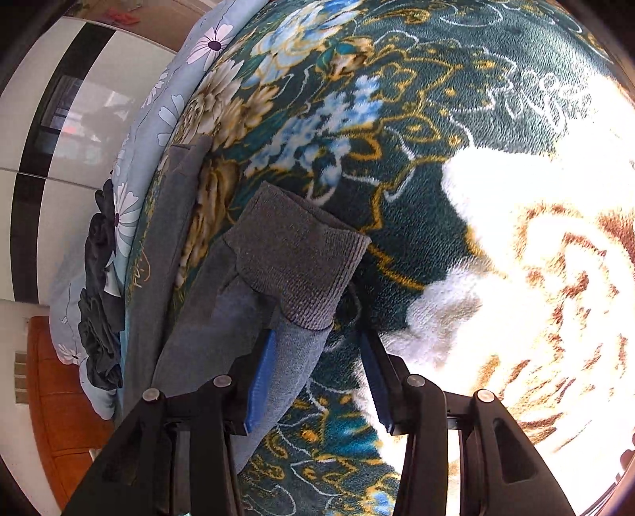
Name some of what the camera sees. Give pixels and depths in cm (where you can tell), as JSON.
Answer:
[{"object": "ribbed cuff", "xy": [293, 254], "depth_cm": 14.1}, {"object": "wooden floor", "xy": [59, 397]}, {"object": "pale flowered quilt", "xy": [158, 103], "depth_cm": 34.2}, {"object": "dark green floral blanket", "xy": [396, 99], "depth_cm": 12.2}]

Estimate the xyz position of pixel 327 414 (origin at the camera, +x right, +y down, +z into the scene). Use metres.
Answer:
(0.007, 0.089, 0.135)

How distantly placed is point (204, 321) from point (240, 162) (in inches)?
6.03

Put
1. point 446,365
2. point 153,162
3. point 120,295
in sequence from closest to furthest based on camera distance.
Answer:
point 446,365
point 153,162
point 120,295

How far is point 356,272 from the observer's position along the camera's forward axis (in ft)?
0.441

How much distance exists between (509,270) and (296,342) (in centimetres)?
11.5

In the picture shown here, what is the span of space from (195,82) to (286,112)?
378mm

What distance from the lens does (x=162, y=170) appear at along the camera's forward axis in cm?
38.1

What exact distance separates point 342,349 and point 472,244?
0.090m

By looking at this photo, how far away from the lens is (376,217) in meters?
0.129

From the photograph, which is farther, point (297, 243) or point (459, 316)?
point (297, 243)

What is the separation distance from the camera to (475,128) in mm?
95

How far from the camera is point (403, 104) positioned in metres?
0.119

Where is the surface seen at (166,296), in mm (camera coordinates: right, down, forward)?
(-195, 31, 271)

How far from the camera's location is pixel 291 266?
13.9 cm

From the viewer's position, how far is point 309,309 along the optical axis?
0.415 ft

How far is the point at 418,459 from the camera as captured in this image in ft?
0.144

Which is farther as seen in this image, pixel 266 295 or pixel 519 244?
pixel 266 295
